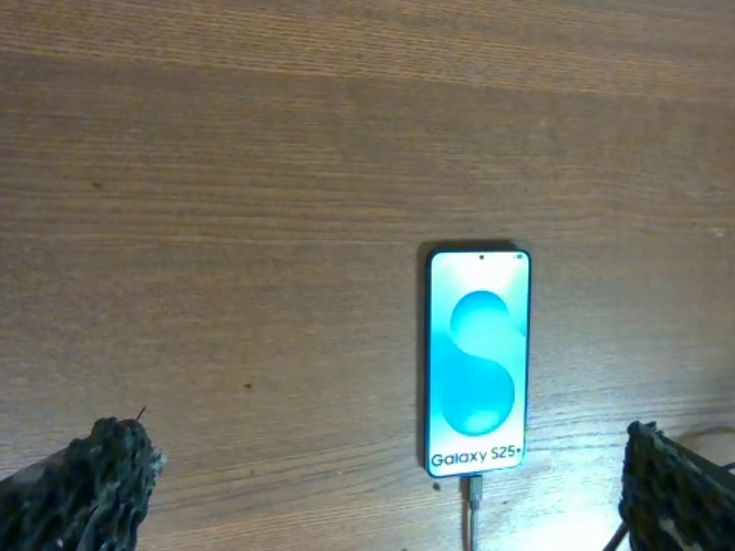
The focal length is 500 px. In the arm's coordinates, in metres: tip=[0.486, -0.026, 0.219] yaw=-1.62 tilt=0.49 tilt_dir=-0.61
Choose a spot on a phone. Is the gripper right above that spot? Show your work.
Phone: pixel (480, 280)
Spot straight below the gripper: (297, 311)
Gap right in the picture ≈ 0.120 m
Gap up in the picture ≈ 0.019 m
Picture right, in the arm's axes = (cos(yaw), sin(yaw)) = (cos(-1.62), sin(-1.62)) = (-0.049, -0.999)
Picture up, in the arm's axes = (-sin(yaw), cos(yaw)) = (0.999, -0.049)
Move = gap right × picture right + gap up × picture up = 0.120 × (-0.049, -0.999) + 0.019 × (0.999, -0.049) = (0.013, -0.121) m
New position = tip + move = (0.486, -0.026) + (0.013, -0.121) = (0.499, -0.147) m
Length of the move = √(0.013² + (-0.121)²) = 0.122 m
Lined up (within 0.02 m)? 0.122 ≥ 0.02, so no
